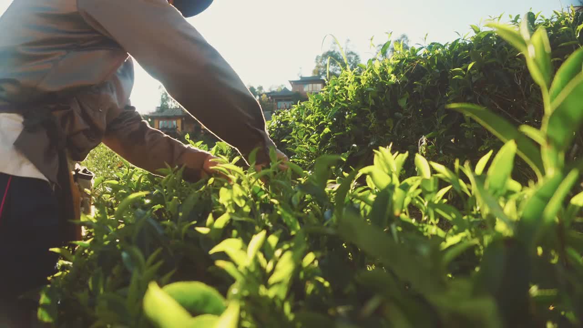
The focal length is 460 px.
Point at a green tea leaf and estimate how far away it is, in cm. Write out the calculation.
Position in the image: (391, 253)
Edge pixels: (340, 219), (442, 287)
Size in pixels = √((442 - 340)² + (287 - 219)²) = 123 px
Physical size ≈ 7.8 cm
Distance from the camera = focal length · physical size / size in pixels = 460 · 7.8 / 123 = 29.2 cm
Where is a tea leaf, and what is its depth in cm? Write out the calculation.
Position in the image: (504, 134)
Edge pixels: (449, 104), (544, 168)
Size in pixels = √((544 - 449)² + (168 - 104)²) = 115 px
Physical size ≈ 8.6 cm
Distance from the camera = focal length · physical size / size in pixels = 460 · 8.6 / 115 = 34.4 cm
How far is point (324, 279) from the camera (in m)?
0.358
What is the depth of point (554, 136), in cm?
32.5
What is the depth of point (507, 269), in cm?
30.0
